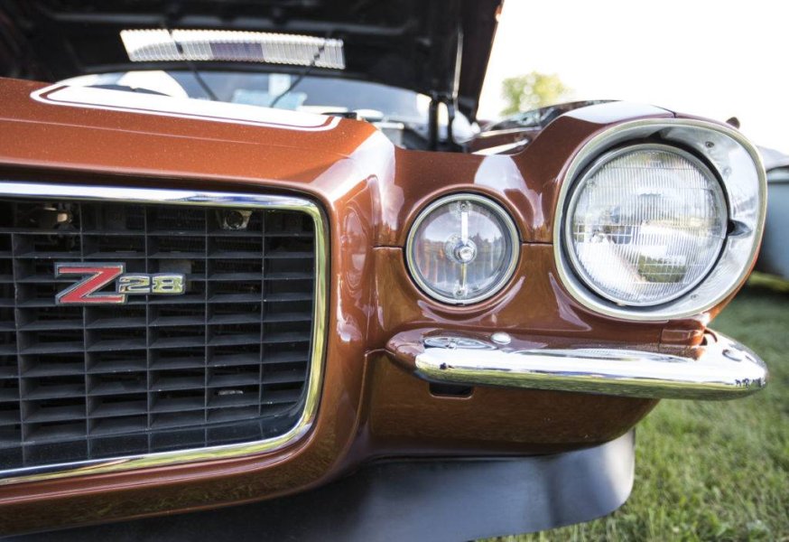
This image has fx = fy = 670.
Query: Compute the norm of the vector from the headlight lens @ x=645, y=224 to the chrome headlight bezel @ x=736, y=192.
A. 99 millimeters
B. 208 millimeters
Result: A
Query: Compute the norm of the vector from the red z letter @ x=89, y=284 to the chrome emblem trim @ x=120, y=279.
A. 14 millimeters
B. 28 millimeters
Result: B
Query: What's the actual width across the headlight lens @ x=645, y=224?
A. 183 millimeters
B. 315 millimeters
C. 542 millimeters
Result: A
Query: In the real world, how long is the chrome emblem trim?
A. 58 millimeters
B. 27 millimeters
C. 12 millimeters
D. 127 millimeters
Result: D
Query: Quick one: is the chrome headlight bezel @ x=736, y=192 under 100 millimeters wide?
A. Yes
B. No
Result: B
